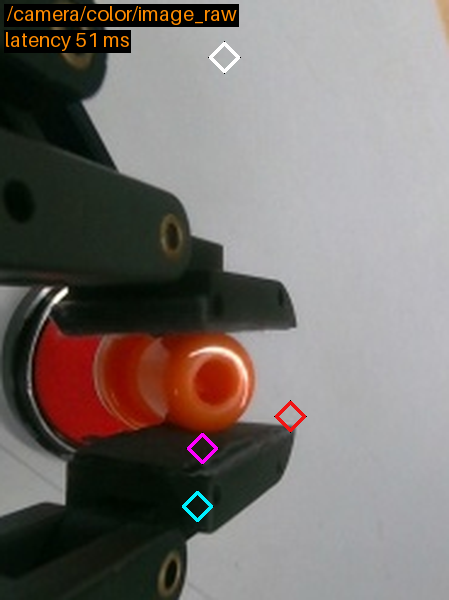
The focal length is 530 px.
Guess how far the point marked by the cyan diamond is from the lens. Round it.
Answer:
8 centimetres.
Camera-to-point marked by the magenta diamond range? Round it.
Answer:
It's about 9 centimetres away.
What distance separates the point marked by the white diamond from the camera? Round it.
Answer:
It's roughly 20 centimetres from the lens.
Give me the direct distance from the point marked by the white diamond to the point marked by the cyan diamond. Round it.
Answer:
Best guess: 17 centimetres.
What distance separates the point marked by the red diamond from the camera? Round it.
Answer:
That's 24 centimetres.
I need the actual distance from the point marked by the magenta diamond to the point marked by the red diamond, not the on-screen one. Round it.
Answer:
16 centimetres or so.
